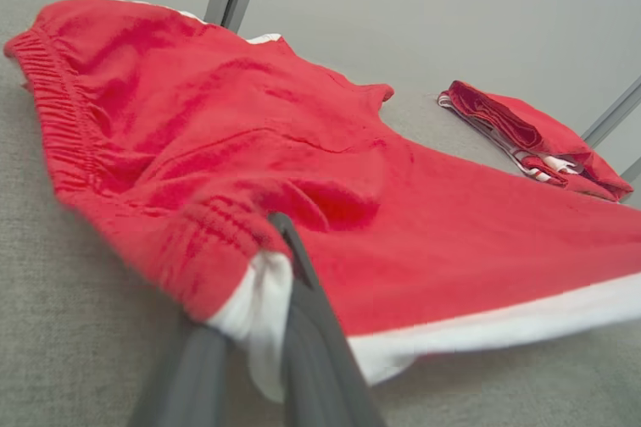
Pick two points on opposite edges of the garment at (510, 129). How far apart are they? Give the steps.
Real size ≈ 23.7 cm
Endpoints: (447, 90), (621, 197)
Apparent size = √((621 − 447)² + (197 − 90)²) = 204 px
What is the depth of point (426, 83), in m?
0.88
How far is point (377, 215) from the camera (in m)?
0.22
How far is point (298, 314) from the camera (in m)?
0.07
